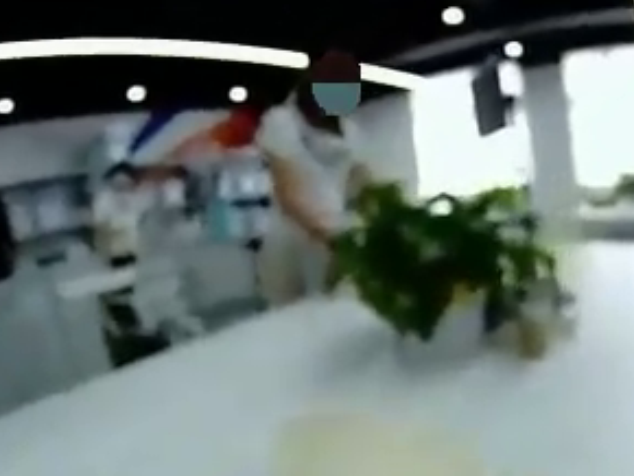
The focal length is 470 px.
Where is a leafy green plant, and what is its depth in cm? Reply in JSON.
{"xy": [418, 256], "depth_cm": 67.1}
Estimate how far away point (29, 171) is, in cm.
386.3
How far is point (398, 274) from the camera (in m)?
0.720
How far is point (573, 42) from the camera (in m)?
4.382
